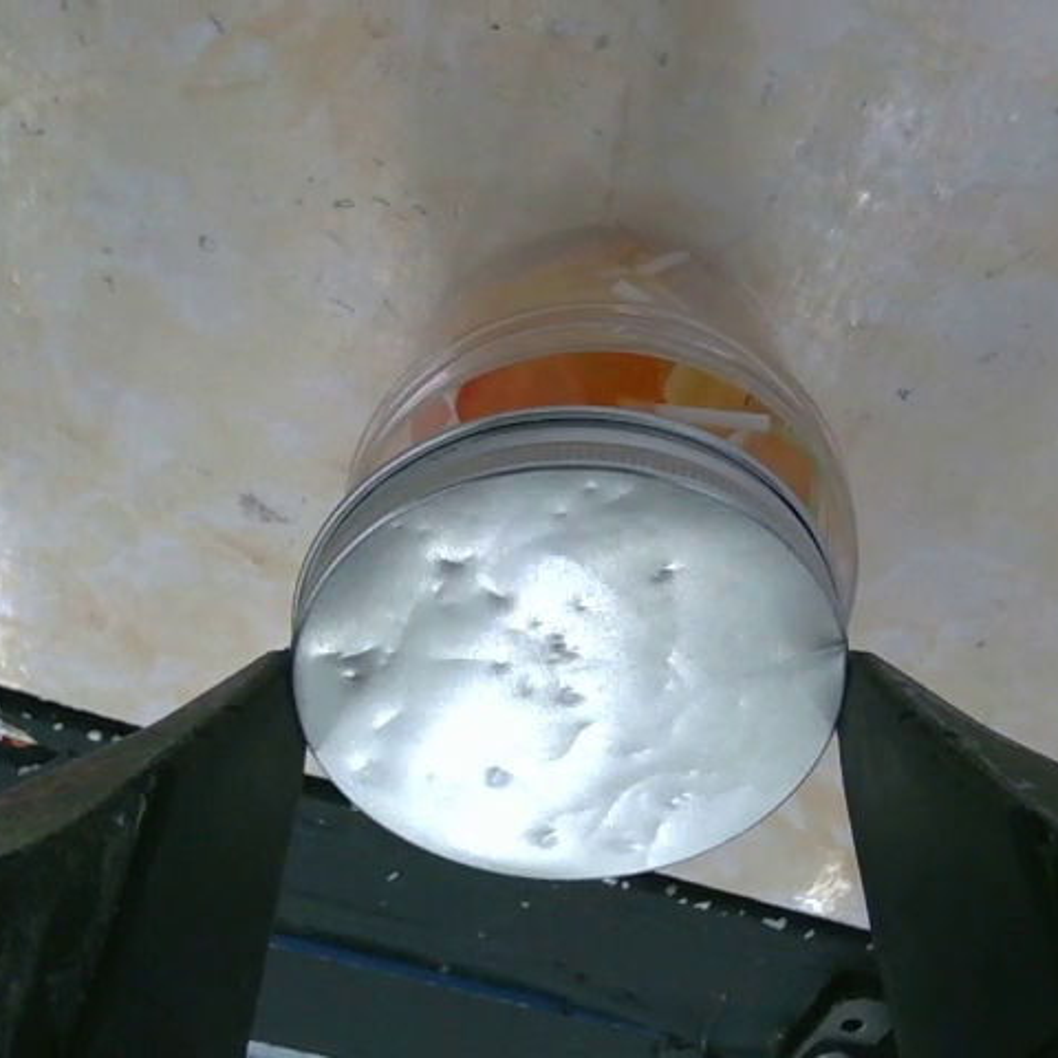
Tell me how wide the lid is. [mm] 76 mm.
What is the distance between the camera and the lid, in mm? 131 mm.
